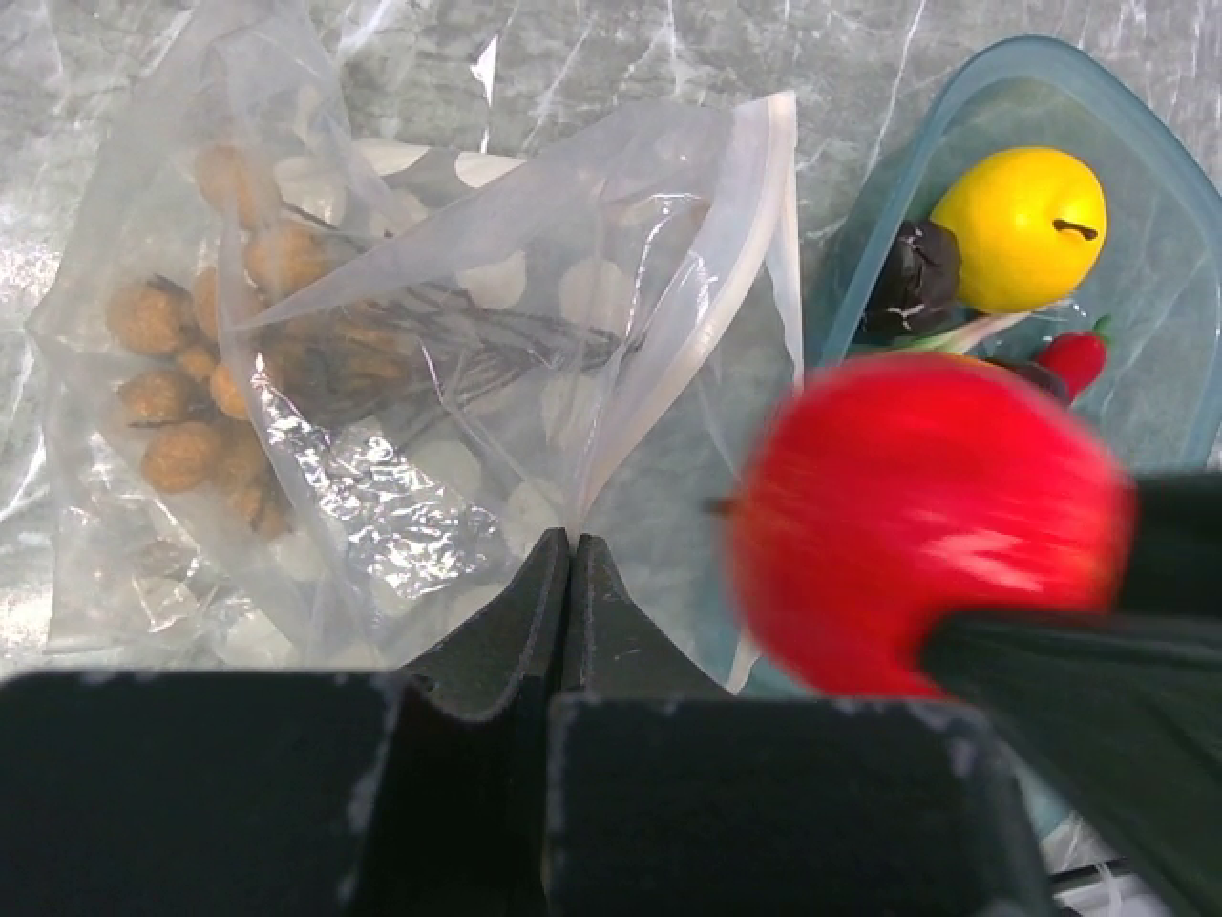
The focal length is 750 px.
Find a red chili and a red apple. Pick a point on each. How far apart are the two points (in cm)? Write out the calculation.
Red chili: at (1075, 354), depth ≈ 41.7 cm
Red apple: at (919, 488), depth ≈ 13.2 cm
Offset in the image plane ≈ 21.8 cm
Depth offset = 41.7 − 13.2 = 28.5 cm
Distance = √(offset in the image plane² + depth offset²) = √(21.8² + 28.5²) = 35.9 cm
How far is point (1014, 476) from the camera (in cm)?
12.9
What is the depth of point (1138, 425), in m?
0.497
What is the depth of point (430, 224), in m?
0.308
